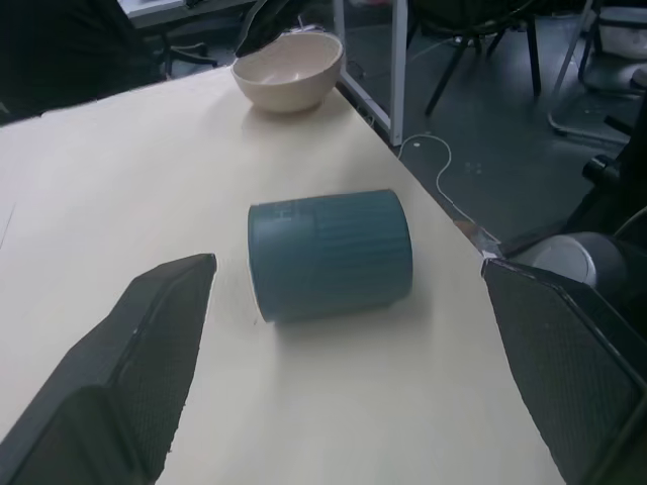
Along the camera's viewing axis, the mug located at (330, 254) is 24 cm out.
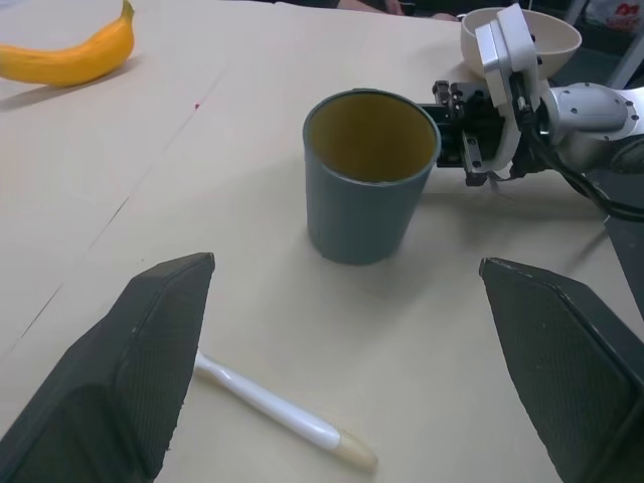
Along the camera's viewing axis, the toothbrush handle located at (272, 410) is 22 cm out.
